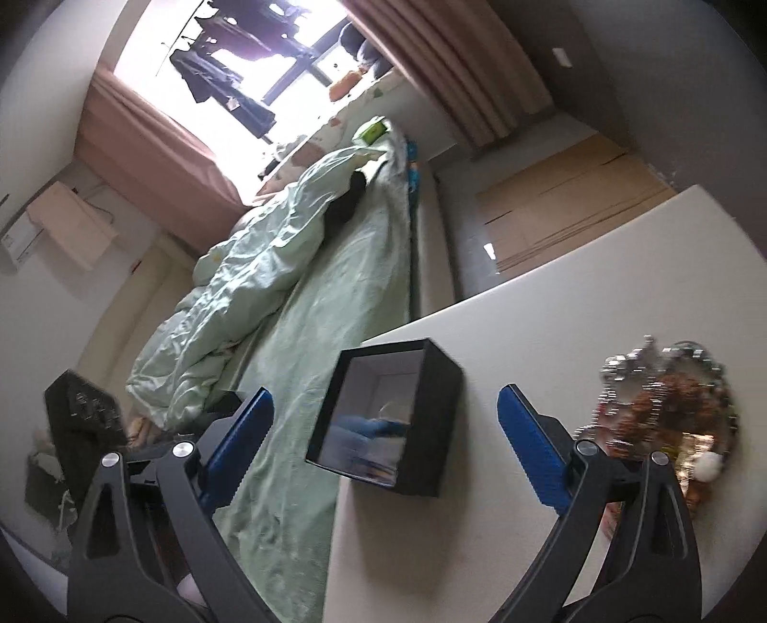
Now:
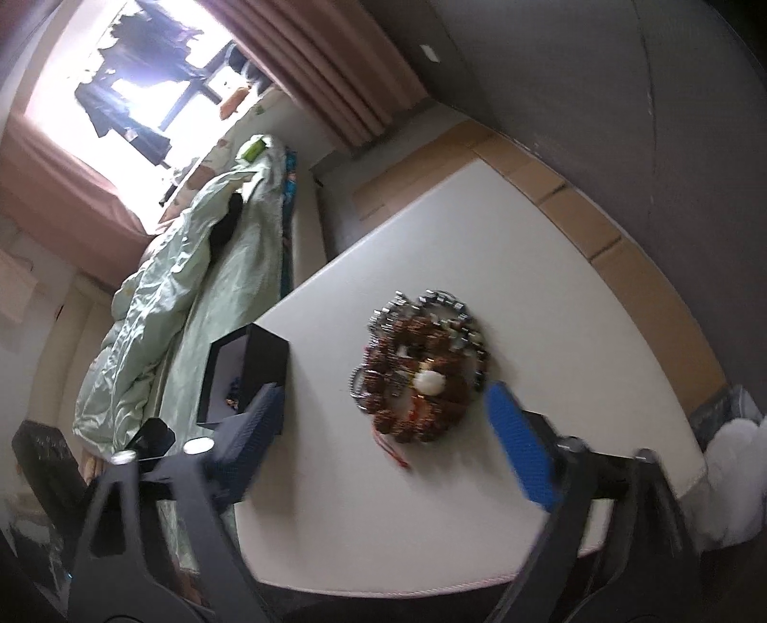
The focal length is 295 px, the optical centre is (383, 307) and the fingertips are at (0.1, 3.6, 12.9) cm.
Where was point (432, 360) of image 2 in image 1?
[707, 437]
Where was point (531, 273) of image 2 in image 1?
out of view
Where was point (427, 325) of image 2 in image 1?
[696, 389]
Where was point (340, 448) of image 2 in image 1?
[539, 533]
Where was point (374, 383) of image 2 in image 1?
[622, 458]
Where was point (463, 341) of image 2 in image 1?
[723, 414]
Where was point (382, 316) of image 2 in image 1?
[626, 364]
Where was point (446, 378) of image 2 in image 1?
[721, 462]
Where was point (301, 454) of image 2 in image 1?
[470, 531]
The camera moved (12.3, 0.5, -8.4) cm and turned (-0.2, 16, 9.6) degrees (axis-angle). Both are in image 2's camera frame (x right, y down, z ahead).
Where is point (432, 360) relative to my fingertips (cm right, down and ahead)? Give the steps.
Match in image 1: (707, 437)
Lens distortion: too large to triangulate
Depth ≈ 20.3 cm
Right of the camera = (x - centre x) × depth / focal length = (432 - 383) × 20.3 / 295 = 3.4 cm
Down from the camera = (y - centre y) × depth / focal length = (360 - 307) × 20.3 / 295 = 3.6 cm
Offset = (right, down, depth) - fingertips = (3.4, 3.6, 20.3) - (0.1, 3.6, 12.9) = (3.3, 0.0, 7.4) cm
Would closing now pinch that exact spot? no
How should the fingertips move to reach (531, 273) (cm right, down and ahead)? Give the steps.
Match in image 1: out of view, so can't triangulate
Depth ≈ 20.8 cm
Right of the camera ≈ 11.5 cm
Down from the camera ≈ -2.6 cm
Offset = (right, down, depth) - fingertips = (11.5, -2.6, 20.8) - (0.1, 3.6, 12.9) = (11.4, -6.2, 7.9) cm
Would closing now pinch that exact spot? no
